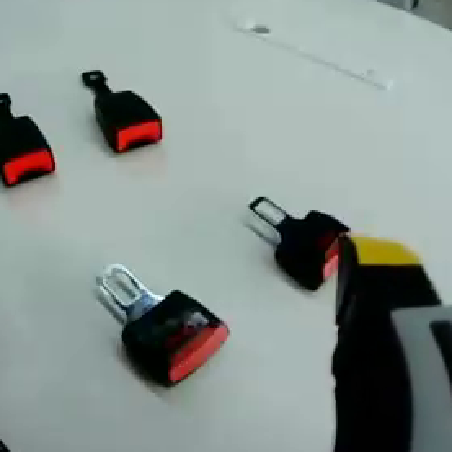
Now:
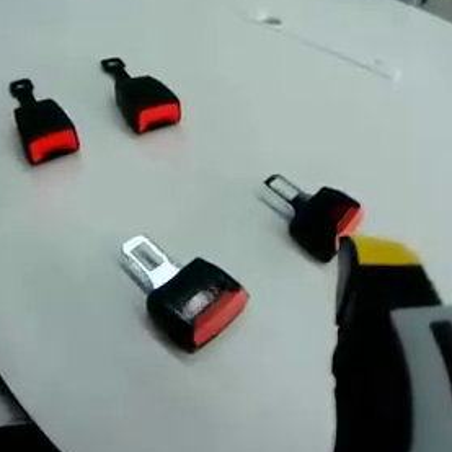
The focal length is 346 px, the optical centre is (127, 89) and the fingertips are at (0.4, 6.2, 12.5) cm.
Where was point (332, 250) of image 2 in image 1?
[320, 278]
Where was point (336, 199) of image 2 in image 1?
[325, 224]
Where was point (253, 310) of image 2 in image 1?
[233, 346]
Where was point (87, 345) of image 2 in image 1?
[60, 378]
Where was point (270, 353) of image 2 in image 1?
[251, 388]
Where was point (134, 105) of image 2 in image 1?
[114, 122]
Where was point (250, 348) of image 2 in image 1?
[230, 383]
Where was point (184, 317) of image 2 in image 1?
[161, 352]
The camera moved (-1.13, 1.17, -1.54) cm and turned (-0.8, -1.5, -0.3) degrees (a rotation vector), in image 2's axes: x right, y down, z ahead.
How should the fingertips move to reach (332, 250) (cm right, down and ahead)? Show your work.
In image 1: (320, 278)
Lens distortion: too large to triangulate
Depth ≈ 19.7 cm
Right of the camera ≈ 14.7 cm
Down from the camera ≈ 11.6 cm
From the fingertips = (right, down, depth) - fingertips = (14.7, 11.6, 19.7) - (0.4, 6.2, 12.5) = (14.3, 5.4, 7.2) cm
Would the fingertips close on that exact spot? no
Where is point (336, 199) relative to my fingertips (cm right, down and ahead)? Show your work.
In image 1: (325, 224)
Lens distortion: too large to triangulate
Depth ≈ 21.8 cm
Right of the camera ≈ 15.9 cm
Down from the camera ≈ 8.4 cm
From the fingertips = (right, down, depth) - fingertips = (15.9, 8.4, 21.8) - (0.4, 6.2, 12.5) = (15.5, 2.2, 9.3) cm
Would the fingertips close on that exact spot? no
